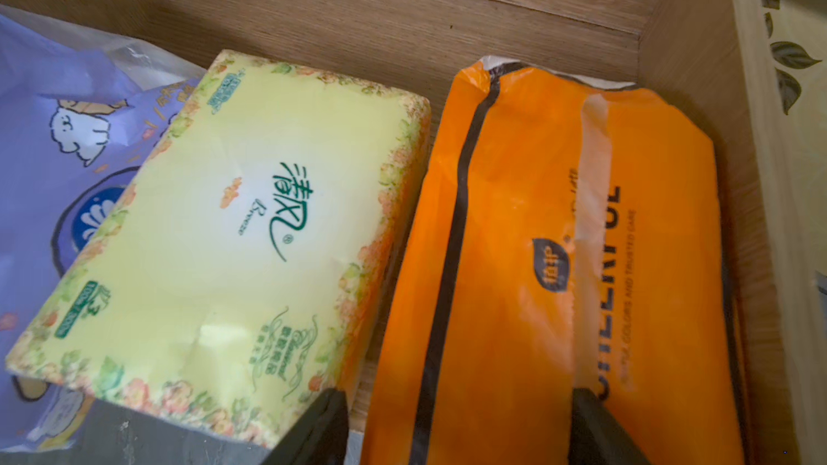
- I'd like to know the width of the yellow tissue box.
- Width-wise, the yellow tissue box comes in at 8.9 cm.
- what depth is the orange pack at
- The orange pack appears at a camera distance of 10.7 cm.
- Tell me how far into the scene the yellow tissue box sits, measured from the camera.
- The yellow tissue box sits 10.7 cm from the camera.
